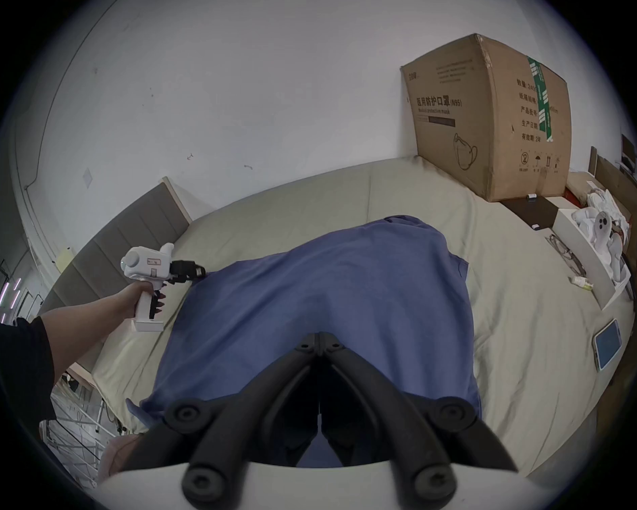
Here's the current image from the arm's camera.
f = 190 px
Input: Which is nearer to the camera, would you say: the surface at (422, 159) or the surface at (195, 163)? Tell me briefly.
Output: I'd say the surface at (422, 159).
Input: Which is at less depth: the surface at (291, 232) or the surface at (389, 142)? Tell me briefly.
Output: The surface at (291, 232), by the look of it.
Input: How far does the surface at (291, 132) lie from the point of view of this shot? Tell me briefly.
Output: I'd say 0.845 m.
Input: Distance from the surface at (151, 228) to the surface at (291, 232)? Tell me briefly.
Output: It's about 0.917 m.
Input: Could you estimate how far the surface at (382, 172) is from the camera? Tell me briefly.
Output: The camera is 0.755 m from the surface at (382, 172).
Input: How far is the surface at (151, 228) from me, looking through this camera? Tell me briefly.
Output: I'd estimate 0.812 m.
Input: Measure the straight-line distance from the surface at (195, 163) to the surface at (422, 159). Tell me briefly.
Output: Approximately 1.277 m.
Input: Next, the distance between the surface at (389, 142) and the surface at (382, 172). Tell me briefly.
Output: Somewhere around 0.265 m.
